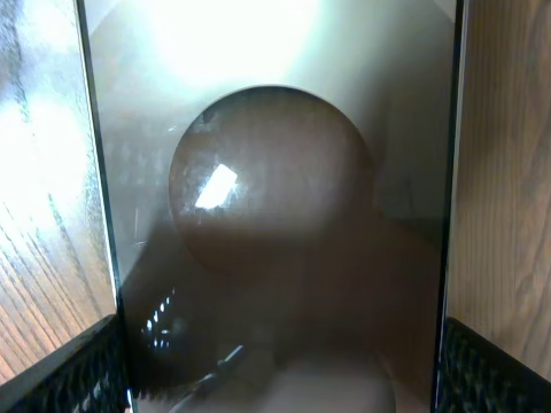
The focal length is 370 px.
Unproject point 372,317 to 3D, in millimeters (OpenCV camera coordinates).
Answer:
(23, 27, 89)

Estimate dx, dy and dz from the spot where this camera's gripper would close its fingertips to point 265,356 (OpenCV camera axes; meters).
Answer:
(-0.005, 0.002, -0.005)

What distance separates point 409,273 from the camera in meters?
0.087

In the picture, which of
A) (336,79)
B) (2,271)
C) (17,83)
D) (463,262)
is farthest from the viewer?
(463,262)

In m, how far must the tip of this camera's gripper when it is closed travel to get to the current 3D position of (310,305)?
0.014

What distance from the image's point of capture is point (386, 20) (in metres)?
0.077

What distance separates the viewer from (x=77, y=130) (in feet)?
0.592

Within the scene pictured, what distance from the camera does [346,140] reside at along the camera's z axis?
8.2 centimetres

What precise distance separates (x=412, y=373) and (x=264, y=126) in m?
0.070

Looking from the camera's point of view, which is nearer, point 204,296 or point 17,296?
point 204,296

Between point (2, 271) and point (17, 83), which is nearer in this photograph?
point (17, 83)

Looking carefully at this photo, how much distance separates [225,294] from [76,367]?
0.106 feet

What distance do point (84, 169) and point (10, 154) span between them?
0.033 m

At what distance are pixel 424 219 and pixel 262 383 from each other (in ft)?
0.182

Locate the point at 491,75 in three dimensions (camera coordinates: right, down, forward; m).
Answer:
(0.114, -0.069, 0.190)

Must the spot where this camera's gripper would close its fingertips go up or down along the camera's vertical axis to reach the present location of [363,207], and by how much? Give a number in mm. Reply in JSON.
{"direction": "up", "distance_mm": 34}

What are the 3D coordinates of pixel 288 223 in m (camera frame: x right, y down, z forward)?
(0.003, 0.004, 0.085)

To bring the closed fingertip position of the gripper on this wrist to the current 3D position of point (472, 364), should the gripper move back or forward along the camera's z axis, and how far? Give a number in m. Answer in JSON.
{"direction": "back", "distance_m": 0.024}

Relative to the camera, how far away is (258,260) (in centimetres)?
8.6

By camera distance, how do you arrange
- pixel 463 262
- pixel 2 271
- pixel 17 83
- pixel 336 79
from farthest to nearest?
pixel 463 262, pixel 2 271, pixel 17 83, pixel 336 79

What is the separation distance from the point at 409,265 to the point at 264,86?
0.172 feet

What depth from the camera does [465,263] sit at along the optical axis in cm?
24.2

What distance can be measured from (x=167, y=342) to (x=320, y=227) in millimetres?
46

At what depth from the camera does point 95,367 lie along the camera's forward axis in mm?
77

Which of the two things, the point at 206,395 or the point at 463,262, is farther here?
the point at 463,262

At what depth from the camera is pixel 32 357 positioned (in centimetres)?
23.5

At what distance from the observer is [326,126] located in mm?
81
